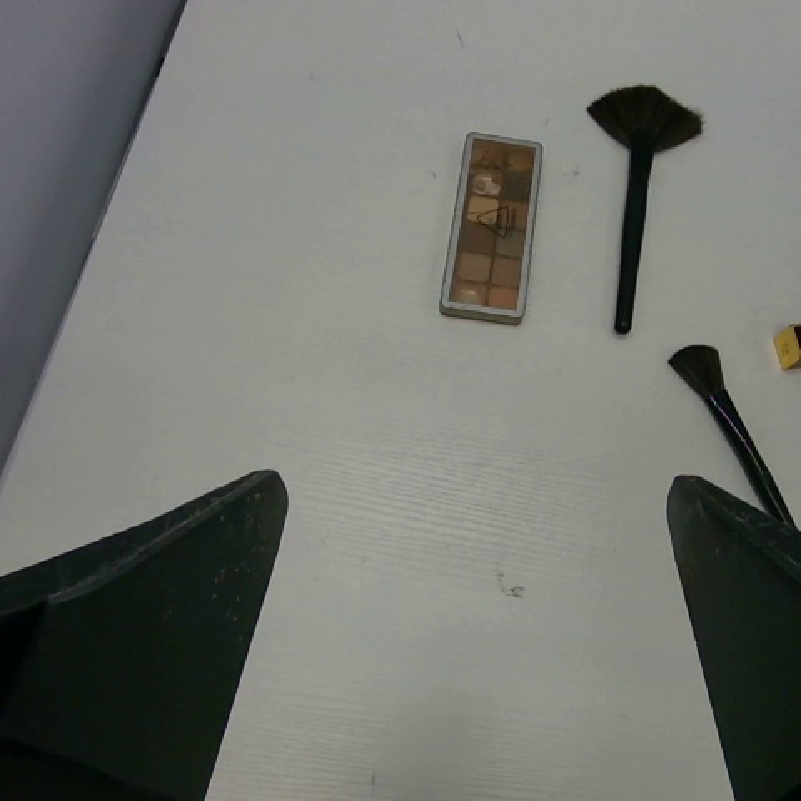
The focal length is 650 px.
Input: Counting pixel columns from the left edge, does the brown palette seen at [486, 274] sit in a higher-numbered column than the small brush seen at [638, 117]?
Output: No
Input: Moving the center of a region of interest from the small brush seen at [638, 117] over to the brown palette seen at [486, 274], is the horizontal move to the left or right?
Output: Left
